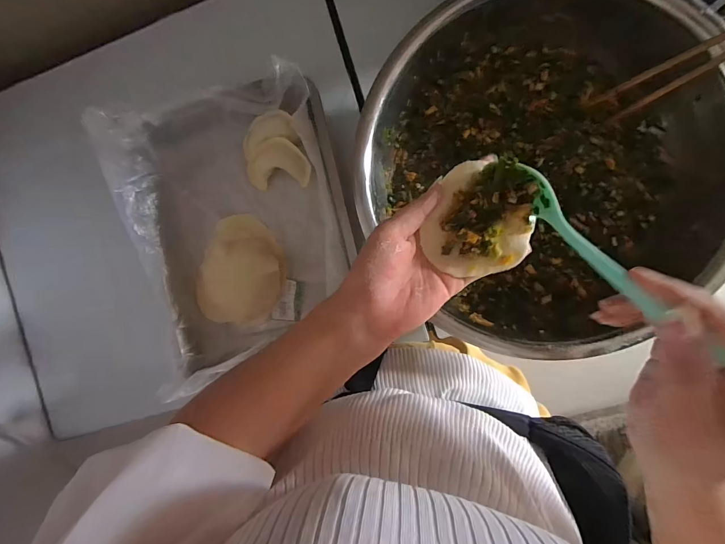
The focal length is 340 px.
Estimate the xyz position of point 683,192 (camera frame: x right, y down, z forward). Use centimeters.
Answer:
(33.4, -8.3, 35.7)

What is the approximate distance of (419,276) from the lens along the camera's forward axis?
26.4 centimetres

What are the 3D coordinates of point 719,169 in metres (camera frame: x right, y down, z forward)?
(0.334, -0.096, 0.320)

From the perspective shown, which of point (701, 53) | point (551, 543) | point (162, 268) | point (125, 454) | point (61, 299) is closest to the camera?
point (551, 543)

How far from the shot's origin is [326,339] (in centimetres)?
25.2

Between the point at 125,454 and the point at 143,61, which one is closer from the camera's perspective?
the point at 125,454

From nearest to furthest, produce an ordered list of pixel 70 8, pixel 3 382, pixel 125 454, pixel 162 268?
1. pixel 125 454
2. pixel 162 268
3. pixel 3 382
4. pixel 70 8

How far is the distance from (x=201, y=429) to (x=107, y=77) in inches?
22.84

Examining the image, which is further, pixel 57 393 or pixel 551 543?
pixel 57 393

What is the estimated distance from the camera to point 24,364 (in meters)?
0.51

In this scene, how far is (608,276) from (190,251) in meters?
0.46

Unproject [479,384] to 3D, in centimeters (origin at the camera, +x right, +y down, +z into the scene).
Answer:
(12.2, 11.8, 35.8)

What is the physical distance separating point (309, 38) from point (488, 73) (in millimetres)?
579

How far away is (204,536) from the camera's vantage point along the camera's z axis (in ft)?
0.65

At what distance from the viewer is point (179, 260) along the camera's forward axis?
0.45m

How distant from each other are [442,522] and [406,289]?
138 mm

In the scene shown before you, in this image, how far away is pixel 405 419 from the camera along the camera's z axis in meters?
0.29

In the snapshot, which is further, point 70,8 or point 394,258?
point 70,8

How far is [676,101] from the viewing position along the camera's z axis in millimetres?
337

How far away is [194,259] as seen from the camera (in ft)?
1.51

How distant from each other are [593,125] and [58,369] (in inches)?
31.89

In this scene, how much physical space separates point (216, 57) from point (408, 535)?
0.81 m

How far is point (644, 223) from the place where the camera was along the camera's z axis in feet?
1.21
